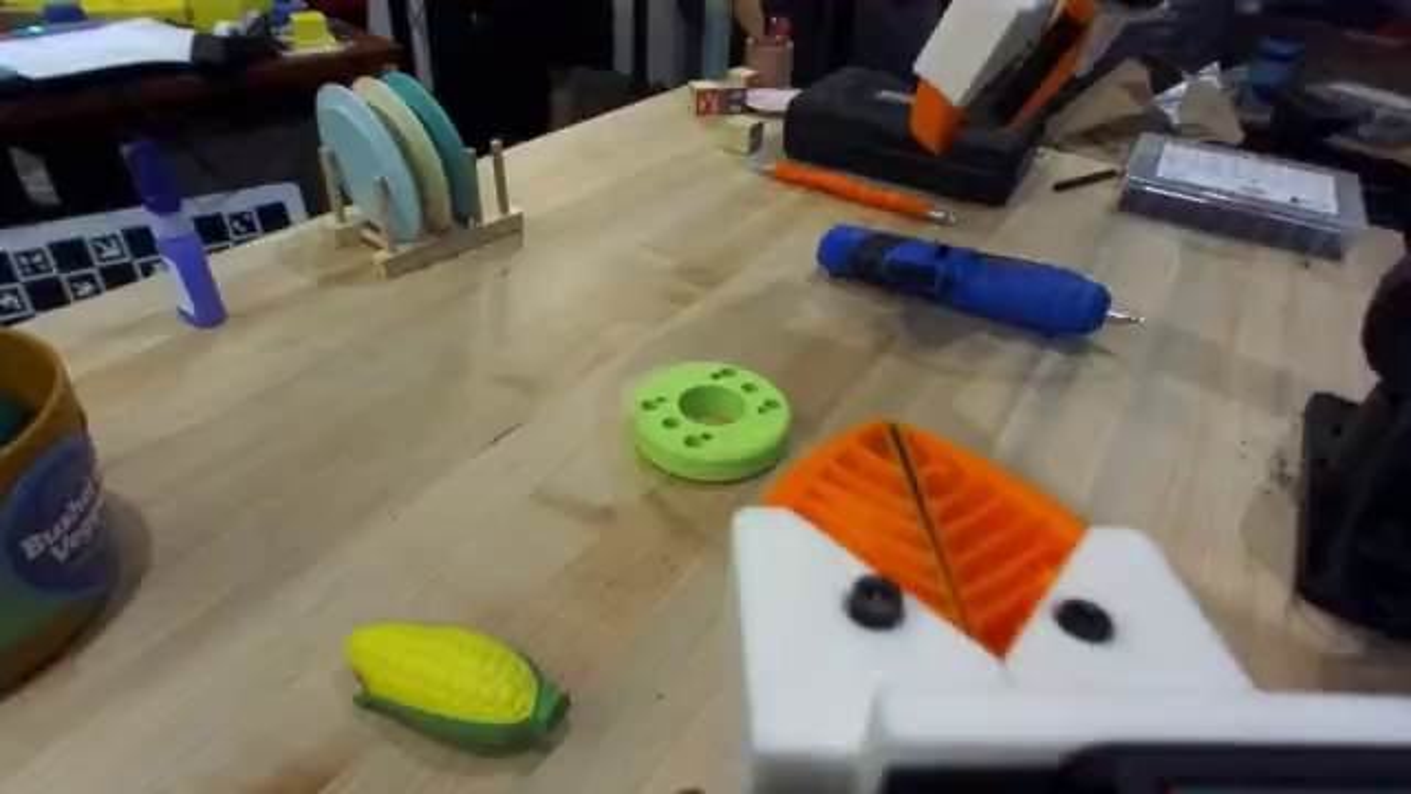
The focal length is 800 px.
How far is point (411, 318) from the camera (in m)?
0.543
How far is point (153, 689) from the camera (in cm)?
31.5
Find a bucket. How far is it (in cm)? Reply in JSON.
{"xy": [34, 530], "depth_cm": 28.8}
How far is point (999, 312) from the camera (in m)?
0.563
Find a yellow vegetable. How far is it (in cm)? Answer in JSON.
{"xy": [453, 678], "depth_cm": 29.4}
